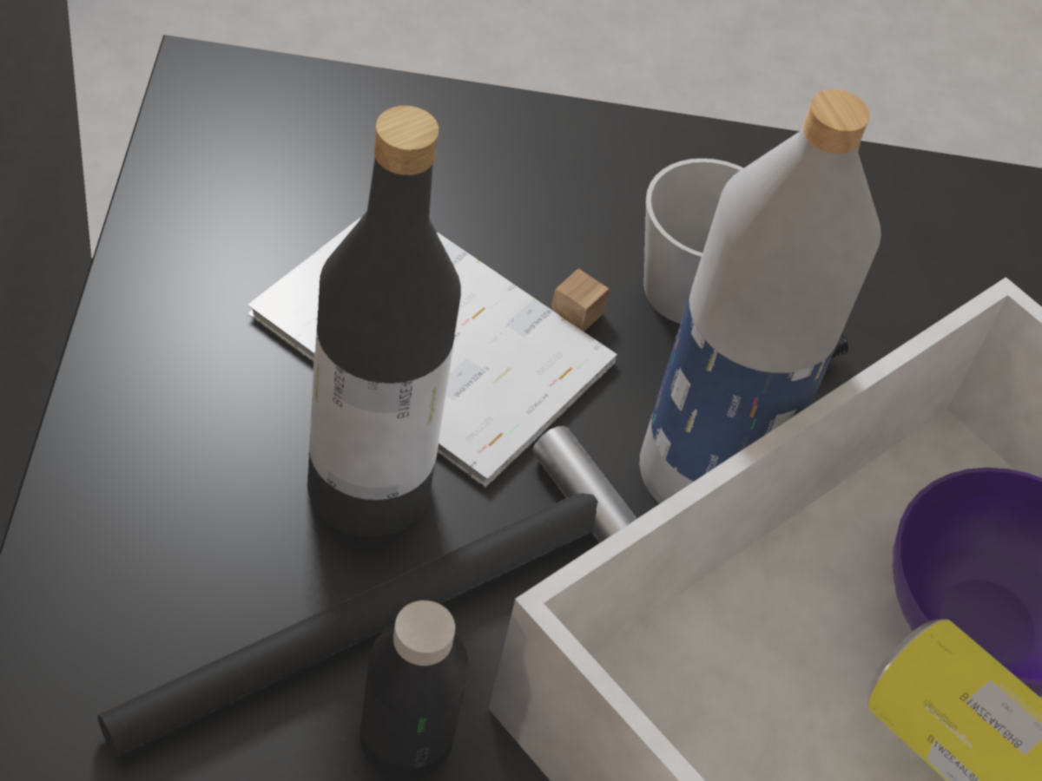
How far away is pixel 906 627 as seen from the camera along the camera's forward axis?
3.440ft

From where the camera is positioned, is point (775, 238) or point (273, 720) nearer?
point (775, 238)

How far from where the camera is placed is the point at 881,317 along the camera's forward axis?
47.57 inches

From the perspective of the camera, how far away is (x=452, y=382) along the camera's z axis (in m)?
1.111

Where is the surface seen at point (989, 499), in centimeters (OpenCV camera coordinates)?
(28.9, 6.7, 106.8)

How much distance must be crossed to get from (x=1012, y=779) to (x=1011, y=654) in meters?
0.171

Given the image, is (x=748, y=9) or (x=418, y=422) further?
(x=748, y=9)

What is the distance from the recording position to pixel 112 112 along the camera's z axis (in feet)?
8.319

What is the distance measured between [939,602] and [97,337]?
0.553m

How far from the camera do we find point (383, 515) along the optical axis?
1026mm

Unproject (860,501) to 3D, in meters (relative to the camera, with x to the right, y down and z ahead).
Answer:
(0.216, 0.070, 1.103)

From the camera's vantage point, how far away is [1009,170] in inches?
51.96

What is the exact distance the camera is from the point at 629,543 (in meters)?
0.918

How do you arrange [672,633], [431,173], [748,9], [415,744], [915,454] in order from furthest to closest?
1. [748,9]
2. [915,454]
3. [672,633]
4. [415,744]
5. [431,173]

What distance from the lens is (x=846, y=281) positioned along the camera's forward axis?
90.8 cm

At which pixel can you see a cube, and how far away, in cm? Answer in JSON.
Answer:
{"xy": [580, 299], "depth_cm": 114.6}

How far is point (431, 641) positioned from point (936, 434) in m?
0.436

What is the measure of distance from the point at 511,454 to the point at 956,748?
0.329 m
